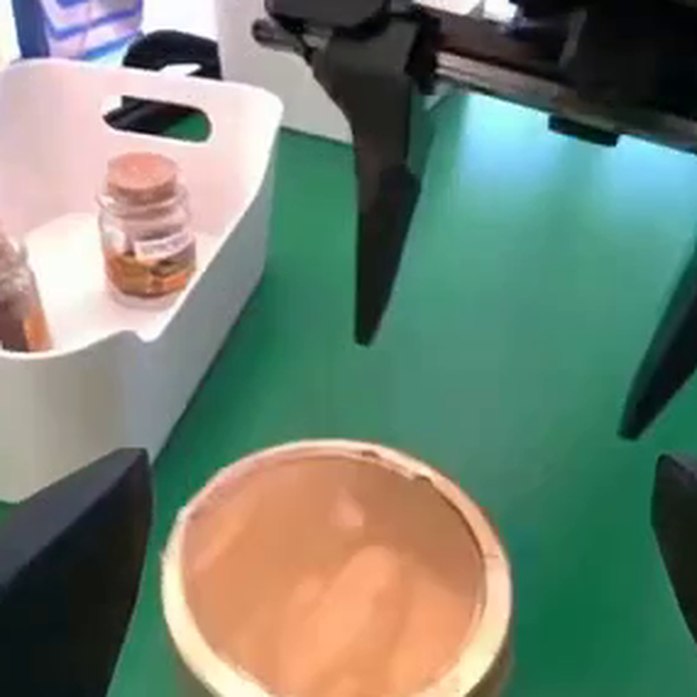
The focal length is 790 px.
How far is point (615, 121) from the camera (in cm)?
21.4
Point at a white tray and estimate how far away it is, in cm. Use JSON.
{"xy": [1, 155], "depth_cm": 37.7}
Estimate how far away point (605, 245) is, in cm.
42.1
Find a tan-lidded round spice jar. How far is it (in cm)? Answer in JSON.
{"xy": [143, 204], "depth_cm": 33.2}
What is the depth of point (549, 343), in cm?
35.8
